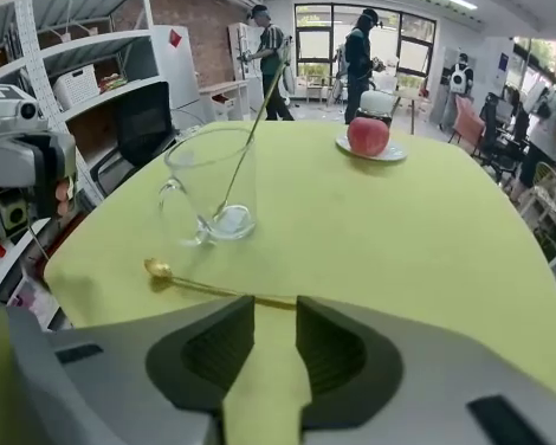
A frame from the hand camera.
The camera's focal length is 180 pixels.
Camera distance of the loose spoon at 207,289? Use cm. 15.6 cm
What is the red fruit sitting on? A white plate
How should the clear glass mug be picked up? Grip it gently by the handle and keep it upright, since glass can break.
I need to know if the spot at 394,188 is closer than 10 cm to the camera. No
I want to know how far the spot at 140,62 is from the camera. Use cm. 98.2 cm
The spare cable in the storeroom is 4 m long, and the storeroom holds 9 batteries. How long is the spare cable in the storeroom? The spare cable is 4 m long.
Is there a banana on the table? No, there is no banana on the table.
